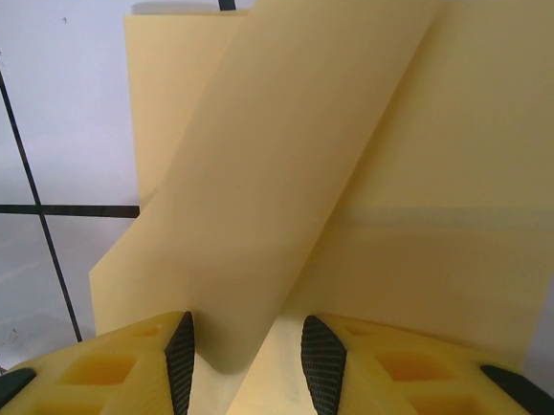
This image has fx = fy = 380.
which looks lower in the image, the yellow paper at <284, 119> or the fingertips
the fingertips
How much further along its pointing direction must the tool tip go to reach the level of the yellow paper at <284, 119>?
~0.3 in
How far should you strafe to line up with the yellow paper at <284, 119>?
0.2 in to the right
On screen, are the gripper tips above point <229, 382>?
yes
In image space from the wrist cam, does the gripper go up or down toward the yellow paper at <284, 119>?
up
